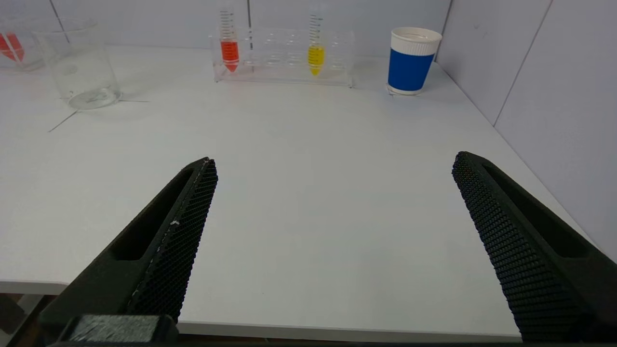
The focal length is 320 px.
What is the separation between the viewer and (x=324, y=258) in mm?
257

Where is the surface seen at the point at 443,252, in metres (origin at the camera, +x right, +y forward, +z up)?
(0.113, 0.266, -0.064)

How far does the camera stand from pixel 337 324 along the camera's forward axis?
0.212m

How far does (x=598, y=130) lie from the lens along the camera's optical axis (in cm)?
28.5

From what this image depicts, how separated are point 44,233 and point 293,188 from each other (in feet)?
0.727

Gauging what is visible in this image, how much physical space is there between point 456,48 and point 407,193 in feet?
1.328

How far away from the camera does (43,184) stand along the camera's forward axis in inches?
12.38

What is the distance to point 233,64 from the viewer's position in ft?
1.742

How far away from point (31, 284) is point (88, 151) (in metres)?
0.179

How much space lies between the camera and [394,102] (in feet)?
1.625

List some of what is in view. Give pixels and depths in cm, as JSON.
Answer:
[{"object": "yellow tube", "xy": [316, 58], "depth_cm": 51.9}]

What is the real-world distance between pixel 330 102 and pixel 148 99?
0.278 meters

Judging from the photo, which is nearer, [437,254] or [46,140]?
[437,254]

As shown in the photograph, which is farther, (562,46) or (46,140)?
(46,140)

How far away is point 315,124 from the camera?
1.418 ft

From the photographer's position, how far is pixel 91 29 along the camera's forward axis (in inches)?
15.63

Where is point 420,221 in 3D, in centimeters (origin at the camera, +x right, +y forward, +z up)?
(10.2, 29.4, -4.1)
